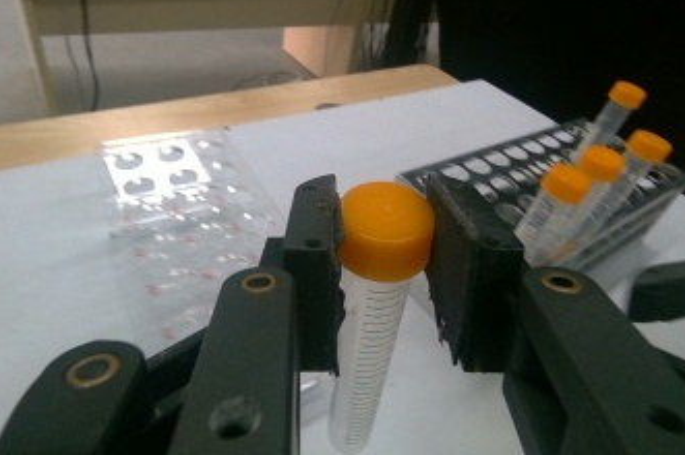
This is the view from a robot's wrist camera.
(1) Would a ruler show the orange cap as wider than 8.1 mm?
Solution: yep
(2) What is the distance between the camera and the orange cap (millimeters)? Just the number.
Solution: 91
